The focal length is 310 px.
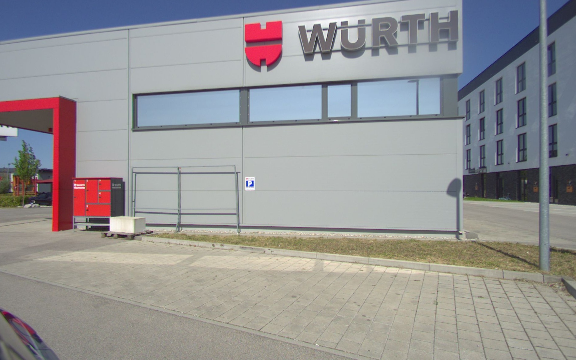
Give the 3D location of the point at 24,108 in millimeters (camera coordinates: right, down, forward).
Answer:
(-8839, -2332, 10261)

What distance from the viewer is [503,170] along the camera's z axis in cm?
3271

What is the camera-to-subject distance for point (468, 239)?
842cm

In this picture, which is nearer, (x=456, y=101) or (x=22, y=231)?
(x=456, y=101)

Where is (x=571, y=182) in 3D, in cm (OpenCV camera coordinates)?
(2048, 16, 2335)

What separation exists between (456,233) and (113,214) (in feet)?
33.6

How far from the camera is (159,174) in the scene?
10081 millimetres

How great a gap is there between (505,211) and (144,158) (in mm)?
19092

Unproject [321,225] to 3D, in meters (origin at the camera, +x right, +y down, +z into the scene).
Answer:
(0.96, 1.29, 9.20)

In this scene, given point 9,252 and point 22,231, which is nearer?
point 9,252

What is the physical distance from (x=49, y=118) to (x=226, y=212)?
812cm

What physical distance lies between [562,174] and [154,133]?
28738 mm

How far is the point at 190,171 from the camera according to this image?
9915mm

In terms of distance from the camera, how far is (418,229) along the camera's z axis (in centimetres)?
879

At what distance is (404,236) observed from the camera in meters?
8.85

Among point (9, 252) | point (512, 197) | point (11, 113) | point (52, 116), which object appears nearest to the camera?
point (9, 252)

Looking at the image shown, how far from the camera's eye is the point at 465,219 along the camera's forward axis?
8.69 meters

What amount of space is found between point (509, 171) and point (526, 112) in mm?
5841

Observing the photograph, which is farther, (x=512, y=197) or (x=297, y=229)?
(x=512, y=197)

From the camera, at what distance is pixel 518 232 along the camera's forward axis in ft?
33.8

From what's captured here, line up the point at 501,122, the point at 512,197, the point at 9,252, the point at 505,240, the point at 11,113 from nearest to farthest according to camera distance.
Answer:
the point at 9,252, the point at 505,240, the point at 11,113, the point at 512,197, the point at 501,122

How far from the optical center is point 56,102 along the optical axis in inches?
395

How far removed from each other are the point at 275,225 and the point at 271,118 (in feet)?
10.4
